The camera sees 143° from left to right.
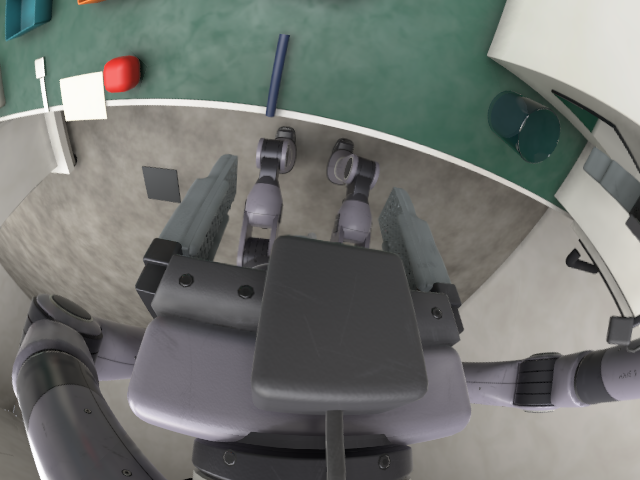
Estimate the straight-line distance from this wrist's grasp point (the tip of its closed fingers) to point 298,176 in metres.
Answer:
1.261

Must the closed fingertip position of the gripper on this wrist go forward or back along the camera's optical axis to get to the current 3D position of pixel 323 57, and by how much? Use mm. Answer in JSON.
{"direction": "forward", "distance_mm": 124}

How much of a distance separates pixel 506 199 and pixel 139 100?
193.4 centimetres

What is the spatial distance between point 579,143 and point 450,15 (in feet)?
1.292

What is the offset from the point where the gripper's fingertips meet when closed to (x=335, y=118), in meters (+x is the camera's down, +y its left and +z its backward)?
(-0.144, -0.026, -0.188)

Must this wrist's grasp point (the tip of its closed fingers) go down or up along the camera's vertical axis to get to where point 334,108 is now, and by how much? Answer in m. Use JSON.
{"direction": "up", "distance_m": 0.155}

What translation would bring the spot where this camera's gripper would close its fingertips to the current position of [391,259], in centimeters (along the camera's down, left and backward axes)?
(3.6, -2.1, 9.7)

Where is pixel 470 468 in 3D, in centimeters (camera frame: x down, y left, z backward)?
(213.1, -140.3, -140.6)

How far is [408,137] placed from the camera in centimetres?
35.9

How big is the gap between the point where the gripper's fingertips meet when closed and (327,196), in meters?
1.328

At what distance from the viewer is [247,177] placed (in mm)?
1371

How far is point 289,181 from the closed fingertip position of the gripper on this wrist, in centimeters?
128.3

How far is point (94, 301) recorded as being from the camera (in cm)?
263.3

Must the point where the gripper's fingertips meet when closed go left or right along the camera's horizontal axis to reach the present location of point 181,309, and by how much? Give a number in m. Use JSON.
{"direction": "left", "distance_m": 0.032}

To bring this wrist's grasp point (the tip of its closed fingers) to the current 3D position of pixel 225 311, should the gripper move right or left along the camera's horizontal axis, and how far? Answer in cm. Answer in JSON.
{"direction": "left", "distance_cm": 2.1}

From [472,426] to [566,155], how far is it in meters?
2.504

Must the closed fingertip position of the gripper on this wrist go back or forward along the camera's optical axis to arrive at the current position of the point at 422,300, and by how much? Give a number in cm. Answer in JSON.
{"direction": "back", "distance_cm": 7.5}

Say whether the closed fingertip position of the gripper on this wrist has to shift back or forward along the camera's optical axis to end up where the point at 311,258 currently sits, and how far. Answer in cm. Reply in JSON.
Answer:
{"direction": "back", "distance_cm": 10.2}

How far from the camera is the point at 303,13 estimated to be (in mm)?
235

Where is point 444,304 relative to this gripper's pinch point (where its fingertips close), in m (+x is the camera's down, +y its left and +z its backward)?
(0.054, -0.048, 0.075)
